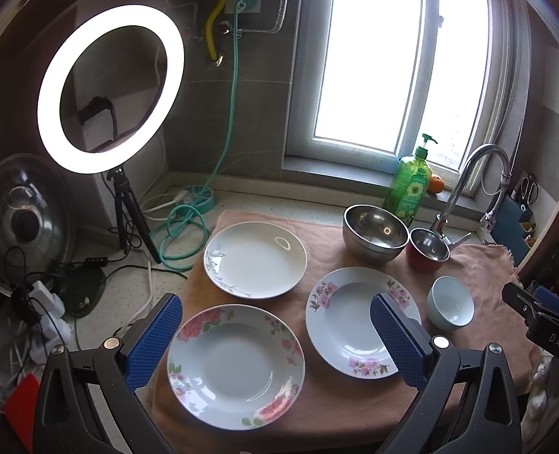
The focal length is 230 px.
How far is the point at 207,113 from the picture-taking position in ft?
1.725

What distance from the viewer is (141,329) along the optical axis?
71 millimetres

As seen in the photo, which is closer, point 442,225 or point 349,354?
point 349,354

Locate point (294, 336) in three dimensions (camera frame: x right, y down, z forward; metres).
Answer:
(0.020, 0.147, 0.277)

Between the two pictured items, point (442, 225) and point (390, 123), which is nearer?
point (442, 225)

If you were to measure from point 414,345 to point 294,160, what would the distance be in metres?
0.653

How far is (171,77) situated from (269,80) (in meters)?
0.252

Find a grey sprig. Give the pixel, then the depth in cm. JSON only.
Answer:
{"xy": [224, 286], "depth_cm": 34.9}

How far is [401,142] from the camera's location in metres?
0.630

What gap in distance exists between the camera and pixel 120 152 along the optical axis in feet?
0.944

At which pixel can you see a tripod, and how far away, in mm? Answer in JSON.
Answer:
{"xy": [123, 192], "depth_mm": 341}

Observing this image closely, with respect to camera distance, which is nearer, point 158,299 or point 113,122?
point 113,122

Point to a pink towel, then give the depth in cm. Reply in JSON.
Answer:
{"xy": [328, 406], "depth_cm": 22.6}

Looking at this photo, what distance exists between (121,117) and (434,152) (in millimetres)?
967

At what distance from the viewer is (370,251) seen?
1.257ft

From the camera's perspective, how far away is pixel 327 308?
33.4 cm

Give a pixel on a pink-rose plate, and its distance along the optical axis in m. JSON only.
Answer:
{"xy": [236, 367], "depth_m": 0.263}

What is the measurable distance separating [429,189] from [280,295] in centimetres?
60.5

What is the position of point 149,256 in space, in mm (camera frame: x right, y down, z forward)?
(-284, 64, 433)

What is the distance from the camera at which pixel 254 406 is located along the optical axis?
216mm

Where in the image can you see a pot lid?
(24, 220)

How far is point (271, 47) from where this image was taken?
1.327 ft
